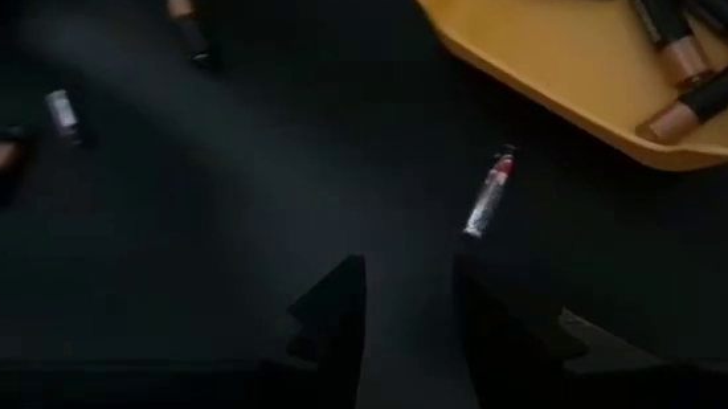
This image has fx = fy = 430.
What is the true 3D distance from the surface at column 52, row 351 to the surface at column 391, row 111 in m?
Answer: approximately 0.244 m
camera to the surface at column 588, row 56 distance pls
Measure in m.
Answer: approximately 0.190 m
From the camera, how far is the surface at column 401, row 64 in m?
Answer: approximately 0.222 m
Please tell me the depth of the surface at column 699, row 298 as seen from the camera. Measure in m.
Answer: approximately 0.166 m
